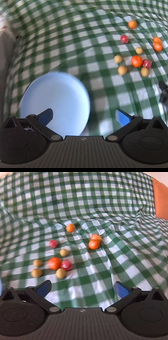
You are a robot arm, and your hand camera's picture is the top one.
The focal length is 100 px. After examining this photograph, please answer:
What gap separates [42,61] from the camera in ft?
1.013

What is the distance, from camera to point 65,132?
0.204 metres

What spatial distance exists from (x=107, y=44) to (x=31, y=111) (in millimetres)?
315

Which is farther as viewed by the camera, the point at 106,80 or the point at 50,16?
the point at 50,16

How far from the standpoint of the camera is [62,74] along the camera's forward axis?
9.74 inches

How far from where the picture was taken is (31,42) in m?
0.367

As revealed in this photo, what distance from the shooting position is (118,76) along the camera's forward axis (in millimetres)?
252

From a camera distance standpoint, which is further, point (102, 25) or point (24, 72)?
point (102, 25)

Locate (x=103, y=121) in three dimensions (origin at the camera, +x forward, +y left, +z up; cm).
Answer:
(21.0, -4.5, -8.7)

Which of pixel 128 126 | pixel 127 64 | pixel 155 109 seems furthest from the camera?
pixel 127 64

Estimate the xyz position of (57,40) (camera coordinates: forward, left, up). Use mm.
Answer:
(343, 103, 174)

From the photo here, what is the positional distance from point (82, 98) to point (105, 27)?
0.991 ft

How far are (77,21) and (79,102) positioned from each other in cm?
34.8

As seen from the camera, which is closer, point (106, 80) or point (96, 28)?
point (106, 80)

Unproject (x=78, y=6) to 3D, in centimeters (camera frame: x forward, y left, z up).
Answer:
(31.7, 2.3, 33.7)

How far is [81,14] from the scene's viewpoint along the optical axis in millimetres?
350

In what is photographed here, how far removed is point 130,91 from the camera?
9.02 inches

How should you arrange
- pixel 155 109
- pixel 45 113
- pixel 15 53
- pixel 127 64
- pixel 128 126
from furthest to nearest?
pixel 15 53
pixel 127 64
pixel 155 109
pixel 45 113
pixel 128 126

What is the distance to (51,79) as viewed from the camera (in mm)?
256

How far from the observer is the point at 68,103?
0.764 ft

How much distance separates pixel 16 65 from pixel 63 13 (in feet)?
1.021

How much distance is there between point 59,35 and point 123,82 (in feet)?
1.002

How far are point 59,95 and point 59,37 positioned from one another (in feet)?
0.799
